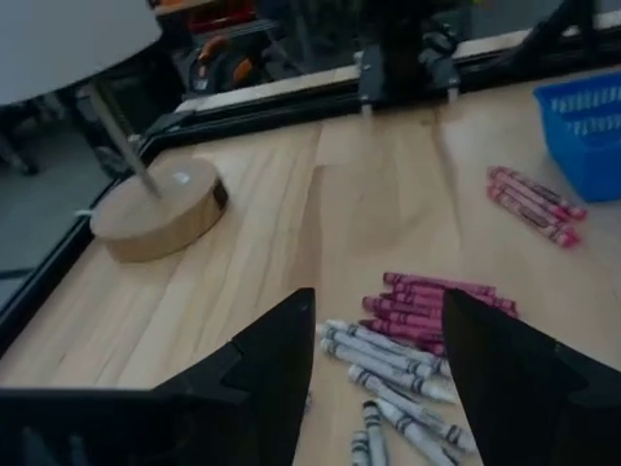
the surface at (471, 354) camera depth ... 3.3in
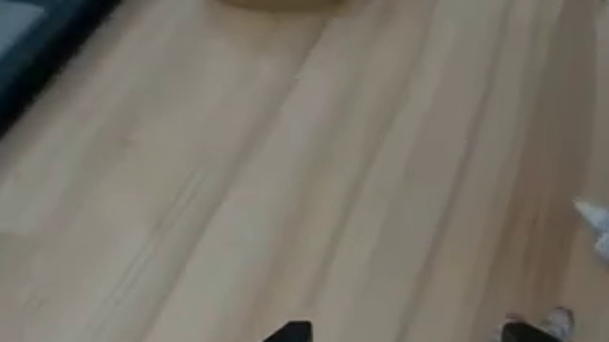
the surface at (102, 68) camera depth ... 13.9in
